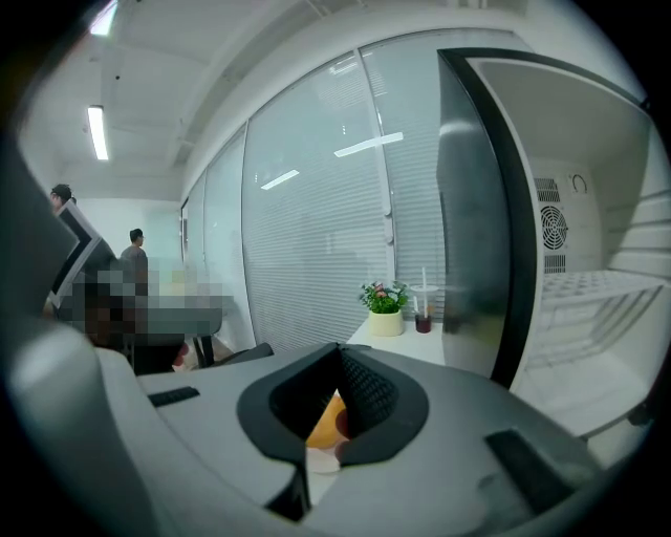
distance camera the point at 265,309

~105.8 cm.

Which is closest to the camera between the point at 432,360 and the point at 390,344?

The point at 432,360.

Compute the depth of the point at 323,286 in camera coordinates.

~79.0 cm.

